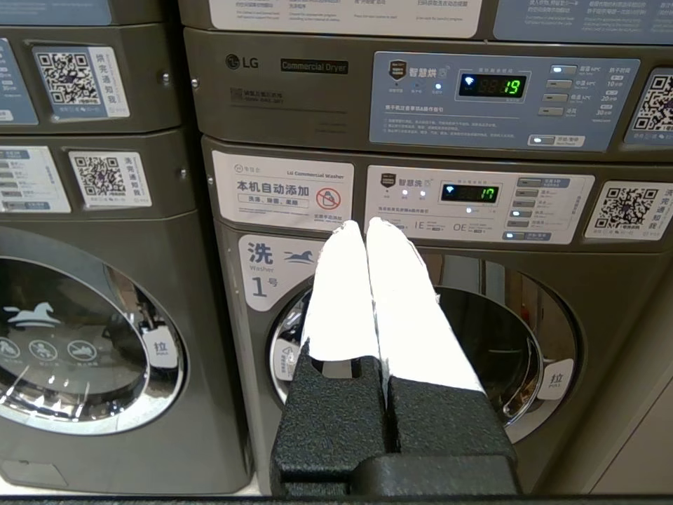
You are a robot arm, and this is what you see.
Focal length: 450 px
distance pixel (548, 268) to pixel (417, 181) (centimetres): 24
pixel (234, 471) z-depth (centimetres): 112
depth reading for pixel (188, 170) (centimetres): 66
measured distance pixel (463, 147) to pixel (449, 200) (centimetres): 7
pixel (188, 170) distance from pixel (234, 471) (centimetres): 80
depth at pixel (262, 141) (centimetres): 57
pixel (449, 200) distance to camera (centimetres): 59
farther one between pixel (463, 147) and pixel (548, 268): pixel (548, 268)
